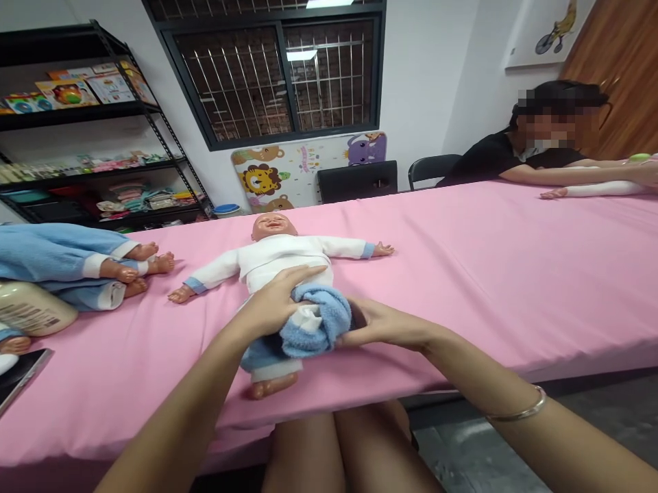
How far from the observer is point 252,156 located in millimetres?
1914

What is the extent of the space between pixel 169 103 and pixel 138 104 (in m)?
0.41

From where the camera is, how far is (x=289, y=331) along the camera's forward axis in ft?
0.72

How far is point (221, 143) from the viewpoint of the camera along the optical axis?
1876 mm

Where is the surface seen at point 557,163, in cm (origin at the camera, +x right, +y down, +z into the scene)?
(98.8, -48.0, 107.0)

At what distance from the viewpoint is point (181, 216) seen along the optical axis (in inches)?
80.36

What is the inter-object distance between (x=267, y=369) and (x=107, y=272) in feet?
1.33

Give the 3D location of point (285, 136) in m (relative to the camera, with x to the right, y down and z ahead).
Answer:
(-0.397, -1.324, 1.939)

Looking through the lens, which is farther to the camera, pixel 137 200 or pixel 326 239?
pixel 137 200

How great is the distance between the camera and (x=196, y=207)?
195.7 centimetres

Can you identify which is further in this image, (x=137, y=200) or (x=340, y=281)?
(x=137, y=200)

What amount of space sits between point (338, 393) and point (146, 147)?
2.66m

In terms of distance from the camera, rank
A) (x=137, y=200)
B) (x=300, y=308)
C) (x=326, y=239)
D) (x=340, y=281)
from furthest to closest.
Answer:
(x=137, y=200) > (x=326, y=239) > (x=340, y=281) > (x=300, y=308)

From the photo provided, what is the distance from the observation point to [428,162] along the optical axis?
56.98 inches

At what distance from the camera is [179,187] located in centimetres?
204.9

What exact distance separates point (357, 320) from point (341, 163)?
7.715 ft

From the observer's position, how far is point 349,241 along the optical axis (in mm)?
503

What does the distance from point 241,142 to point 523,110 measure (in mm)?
1881

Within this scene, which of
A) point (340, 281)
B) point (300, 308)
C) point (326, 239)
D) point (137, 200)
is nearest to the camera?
point (300, 308)

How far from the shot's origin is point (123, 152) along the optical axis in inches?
69.18

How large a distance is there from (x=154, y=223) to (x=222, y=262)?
7.587 ft

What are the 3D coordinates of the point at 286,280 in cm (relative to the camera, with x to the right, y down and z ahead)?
(-5.3, 5.6, 26.4)
